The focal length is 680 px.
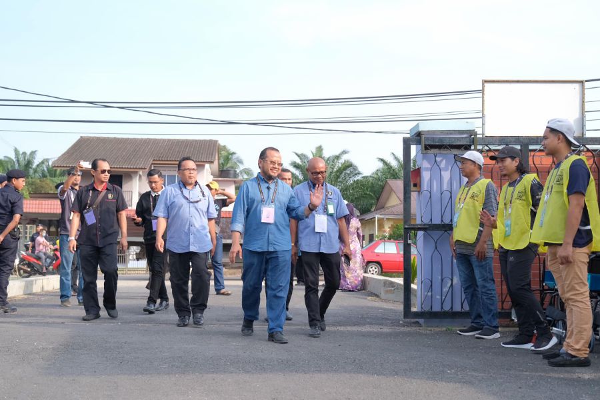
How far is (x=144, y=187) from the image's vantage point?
44281 mm

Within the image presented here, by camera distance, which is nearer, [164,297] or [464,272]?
[464,272]

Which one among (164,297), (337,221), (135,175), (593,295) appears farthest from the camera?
(135,175)

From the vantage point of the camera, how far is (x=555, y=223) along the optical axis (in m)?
5.62

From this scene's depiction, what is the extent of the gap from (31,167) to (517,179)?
2589 inches

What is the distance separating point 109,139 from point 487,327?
44.0 metres

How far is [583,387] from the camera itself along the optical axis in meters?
4.65

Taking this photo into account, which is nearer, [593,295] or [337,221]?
[593,295]

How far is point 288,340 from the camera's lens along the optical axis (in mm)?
6926

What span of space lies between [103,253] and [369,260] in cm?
1859

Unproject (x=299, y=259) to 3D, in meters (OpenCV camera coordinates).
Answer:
(-0.01, 0.70, 8.00)

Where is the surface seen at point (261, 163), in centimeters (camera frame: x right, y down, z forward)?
(-41, -38, 722)

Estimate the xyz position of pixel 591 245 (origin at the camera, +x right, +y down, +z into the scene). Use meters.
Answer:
(2.35, 0.37, 5.51)

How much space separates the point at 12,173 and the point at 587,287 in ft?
25.4

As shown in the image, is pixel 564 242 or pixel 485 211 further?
pixel 485 211

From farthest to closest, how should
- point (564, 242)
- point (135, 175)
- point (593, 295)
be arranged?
point (135, 175)
point (593, 295)
point (564, 242)

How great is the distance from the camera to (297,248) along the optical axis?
7.82m

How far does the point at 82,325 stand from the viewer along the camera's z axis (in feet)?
26.1

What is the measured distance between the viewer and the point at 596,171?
8.52m

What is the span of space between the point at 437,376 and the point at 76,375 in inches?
102

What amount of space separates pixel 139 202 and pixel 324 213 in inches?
143

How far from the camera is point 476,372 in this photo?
5.18m

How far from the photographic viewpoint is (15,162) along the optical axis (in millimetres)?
66250
